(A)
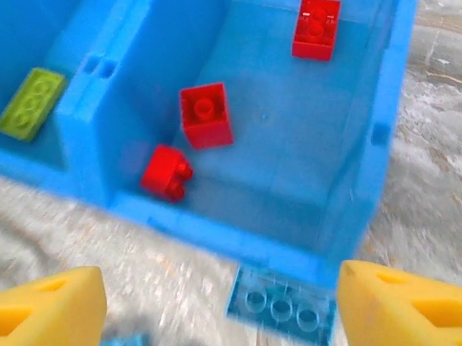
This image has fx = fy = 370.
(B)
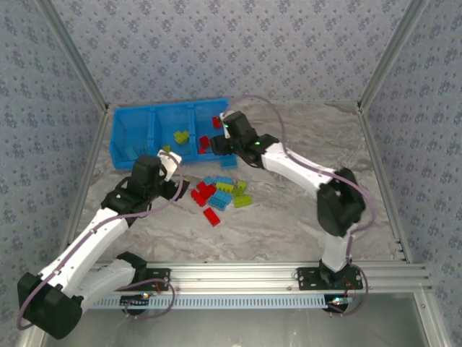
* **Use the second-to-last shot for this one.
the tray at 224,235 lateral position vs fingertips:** 0.4 cm to the right.
